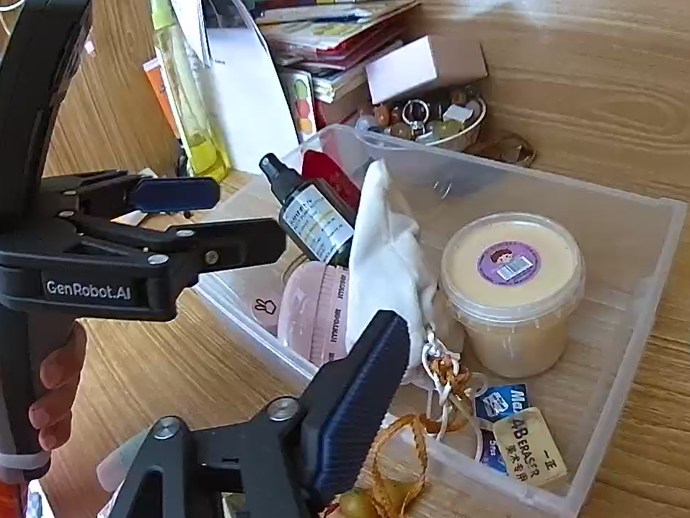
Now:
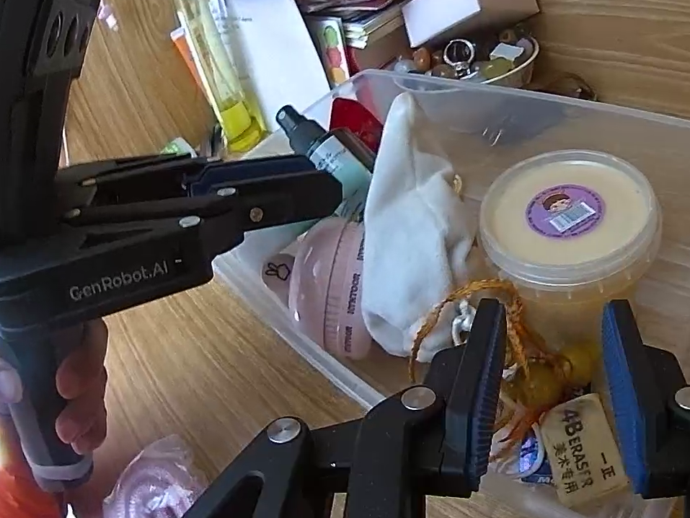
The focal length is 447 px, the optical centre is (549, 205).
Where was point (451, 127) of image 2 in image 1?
[407, 179]
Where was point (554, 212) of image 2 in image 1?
[500, 264]
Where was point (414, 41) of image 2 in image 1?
[376, 99]
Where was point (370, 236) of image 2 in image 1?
[355, 280]
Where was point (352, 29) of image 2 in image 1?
[320, 84]
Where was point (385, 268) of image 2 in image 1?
[367, 306]
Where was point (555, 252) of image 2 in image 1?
[501, 296]
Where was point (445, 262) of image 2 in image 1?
[416, 303]
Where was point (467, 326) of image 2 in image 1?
[433, 353]
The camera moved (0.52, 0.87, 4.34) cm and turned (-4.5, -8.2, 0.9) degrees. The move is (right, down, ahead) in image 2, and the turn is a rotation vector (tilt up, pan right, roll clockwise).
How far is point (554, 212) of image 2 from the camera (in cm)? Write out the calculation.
Match in image 1: (500, 264)
Lens distortion: small
Corrected for the turn = (500, 264) rotated by (4.5, 8.2, -0.9) degrees = (565, 229)
Parallax in y = 229 − 212 = 17 px
Pixels from centre = 229 − 205 = 24 px
Depth = (focal length × move down − pixels from centre × move ahead) ÷ parallax = (447 × 0.87 − 24 × 4.34) ÷ 17 = (388.89 − 104.16) ÷ 17 = 284.73 ÷ 17 = 16.7 cm
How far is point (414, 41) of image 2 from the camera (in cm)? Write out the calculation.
Match in image 1: (376, 99)
Lens distortion: too large to triangulate
Depth ≈ 30.2 cm
